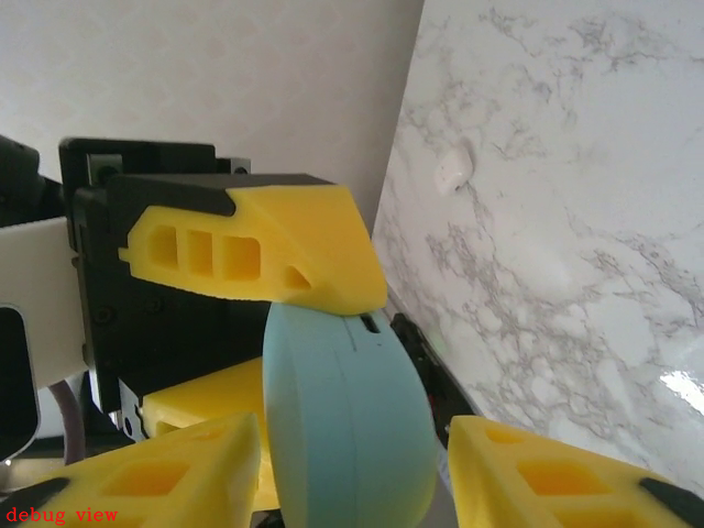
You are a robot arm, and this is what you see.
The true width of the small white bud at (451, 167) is 0.053 m.
